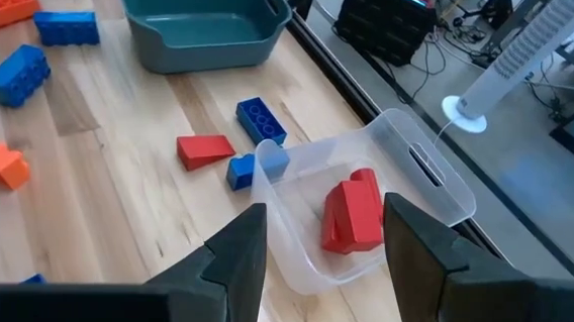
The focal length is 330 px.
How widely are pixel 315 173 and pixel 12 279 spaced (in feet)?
0.974

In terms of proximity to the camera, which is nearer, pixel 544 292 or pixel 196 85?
pixel 544 292

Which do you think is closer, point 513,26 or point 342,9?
point 342,9

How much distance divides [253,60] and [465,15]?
112.20 inches

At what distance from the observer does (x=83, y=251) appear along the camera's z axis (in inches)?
10.96

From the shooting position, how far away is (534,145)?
6.694 ft

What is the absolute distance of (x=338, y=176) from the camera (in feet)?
1.300

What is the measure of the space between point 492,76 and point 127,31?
188.9 cm

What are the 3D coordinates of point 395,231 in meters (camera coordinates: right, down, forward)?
(0.031, 0.020, 0.096)

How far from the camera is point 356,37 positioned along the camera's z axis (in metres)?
2.140

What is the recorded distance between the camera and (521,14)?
7.668ft

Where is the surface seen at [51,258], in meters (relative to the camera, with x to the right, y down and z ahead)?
(-0.198, 0.082, 0.269)

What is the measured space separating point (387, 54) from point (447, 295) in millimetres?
2259

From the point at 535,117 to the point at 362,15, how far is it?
4.460ft

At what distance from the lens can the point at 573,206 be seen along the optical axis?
1813 mm

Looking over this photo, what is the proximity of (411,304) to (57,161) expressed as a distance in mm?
351

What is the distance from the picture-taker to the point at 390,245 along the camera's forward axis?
9.9 cm

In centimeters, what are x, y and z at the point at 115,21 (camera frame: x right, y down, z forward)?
(-24.0, -19.6, 45.3)

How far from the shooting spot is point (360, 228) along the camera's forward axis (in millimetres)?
289

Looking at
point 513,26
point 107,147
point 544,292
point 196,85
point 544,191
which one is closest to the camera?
point 544,292

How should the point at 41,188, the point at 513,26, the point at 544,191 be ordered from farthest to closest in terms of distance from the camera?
the point at 513,26, the point at 544,191, the point at 41,188

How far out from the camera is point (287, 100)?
0.453 m

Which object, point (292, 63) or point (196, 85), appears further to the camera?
point (292, 63)
